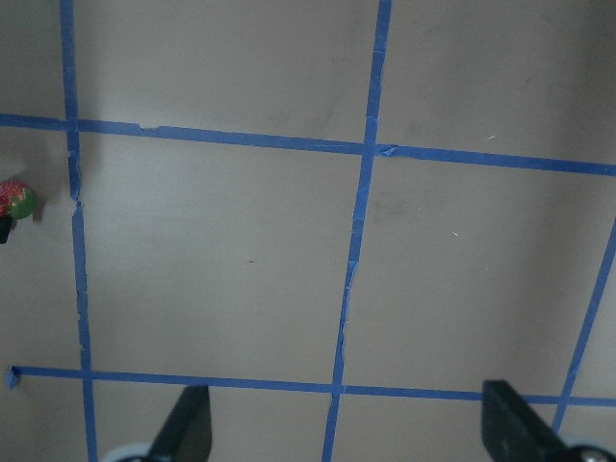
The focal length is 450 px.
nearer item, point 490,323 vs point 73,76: point 73,76
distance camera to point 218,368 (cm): 43.3
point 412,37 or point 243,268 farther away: point 243,268
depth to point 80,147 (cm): 36.6
